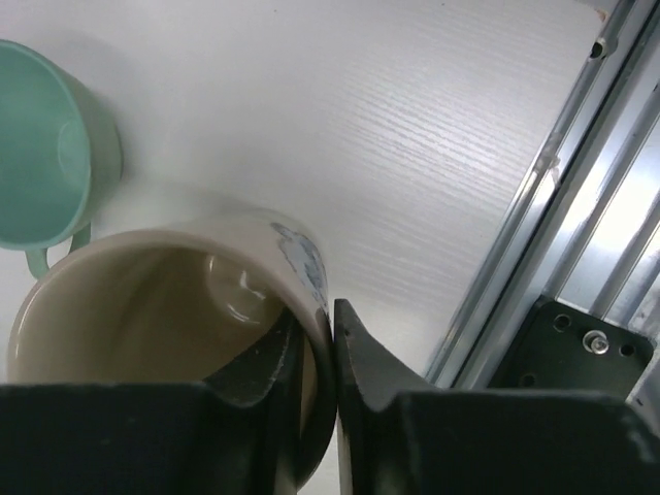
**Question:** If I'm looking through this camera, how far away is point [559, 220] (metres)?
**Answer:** About 0.227m.

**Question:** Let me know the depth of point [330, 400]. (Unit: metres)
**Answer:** About 0.113m.

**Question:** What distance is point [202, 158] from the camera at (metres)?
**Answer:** About 0.239m.

